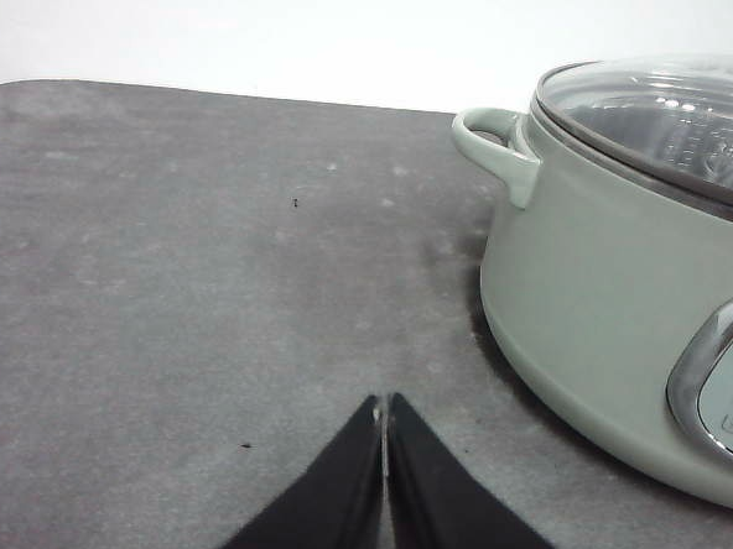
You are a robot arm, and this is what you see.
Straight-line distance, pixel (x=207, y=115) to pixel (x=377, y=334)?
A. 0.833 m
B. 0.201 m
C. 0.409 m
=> C
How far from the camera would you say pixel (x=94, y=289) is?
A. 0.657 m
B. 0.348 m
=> B
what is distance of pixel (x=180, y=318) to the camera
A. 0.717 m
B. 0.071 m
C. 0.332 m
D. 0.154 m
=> C
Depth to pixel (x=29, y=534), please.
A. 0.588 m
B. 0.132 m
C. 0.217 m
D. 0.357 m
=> C
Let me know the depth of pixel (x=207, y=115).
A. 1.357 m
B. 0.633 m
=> B
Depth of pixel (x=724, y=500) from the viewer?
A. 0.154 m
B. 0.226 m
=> B
